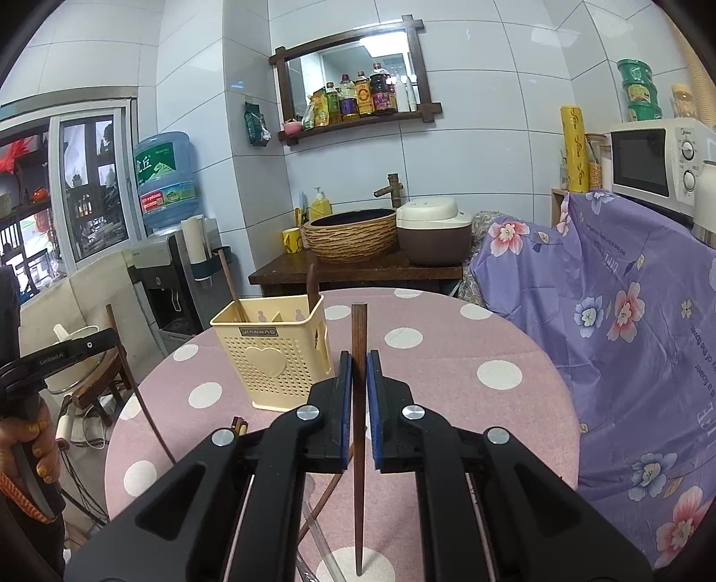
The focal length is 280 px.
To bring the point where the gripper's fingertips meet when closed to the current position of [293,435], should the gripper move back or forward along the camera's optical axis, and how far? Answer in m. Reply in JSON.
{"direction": "back", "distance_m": 0.065}

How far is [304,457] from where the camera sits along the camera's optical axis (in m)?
0.061

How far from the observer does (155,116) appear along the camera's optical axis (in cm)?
90.2

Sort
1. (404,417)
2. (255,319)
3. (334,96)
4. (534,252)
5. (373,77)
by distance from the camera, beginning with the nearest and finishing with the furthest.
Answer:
(404,417)
(255,319)
(534,252)
(373,77)
(334,96)

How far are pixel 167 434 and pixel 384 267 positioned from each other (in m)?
0.754

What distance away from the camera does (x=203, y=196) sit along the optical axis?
1.022 meters

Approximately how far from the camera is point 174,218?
899 mm

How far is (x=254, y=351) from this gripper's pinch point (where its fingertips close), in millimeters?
237

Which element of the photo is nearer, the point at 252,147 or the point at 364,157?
the point at 252,147

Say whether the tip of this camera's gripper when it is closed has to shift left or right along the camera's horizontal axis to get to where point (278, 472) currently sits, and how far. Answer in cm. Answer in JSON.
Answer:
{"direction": "left", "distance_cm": 1.9}

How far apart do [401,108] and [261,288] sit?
98.5 centimetres

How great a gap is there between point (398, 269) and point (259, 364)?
607mm

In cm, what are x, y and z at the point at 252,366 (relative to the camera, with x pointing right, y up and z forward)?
(-14.1, -10.4, 33.9)

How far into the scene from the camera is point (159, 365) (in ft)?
1.646

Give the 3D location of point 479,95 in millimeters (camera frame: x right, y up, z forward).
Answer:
(537, 864, 913)

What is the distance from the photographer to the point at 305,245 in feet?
4.238

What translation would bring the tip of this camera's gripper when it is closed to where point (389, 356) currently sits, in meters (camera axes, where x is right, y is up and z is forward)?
(0.053, -0.079, 0.334)

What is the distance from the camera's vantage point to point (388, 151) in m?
1.145

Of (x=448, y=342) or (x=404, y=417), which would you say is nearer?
(x=404, y=417)

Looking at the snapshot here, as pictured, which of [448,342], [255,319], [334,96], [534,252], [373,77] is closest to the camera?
[255,319]

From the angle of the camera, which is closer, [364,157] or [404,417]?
[404,417]

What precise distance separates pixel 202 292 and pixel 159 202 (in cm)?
41.2

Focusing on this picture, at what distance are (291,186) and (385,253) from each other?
0.685 m

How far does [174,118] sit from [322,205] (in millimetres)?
890

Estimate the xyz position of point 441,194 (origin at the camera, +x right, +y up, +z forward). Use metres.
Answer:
(0.378, 0.433, 1.163)

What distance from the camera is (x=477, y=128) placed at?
0.987 meters

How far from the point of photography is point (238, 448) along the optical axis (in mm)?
59
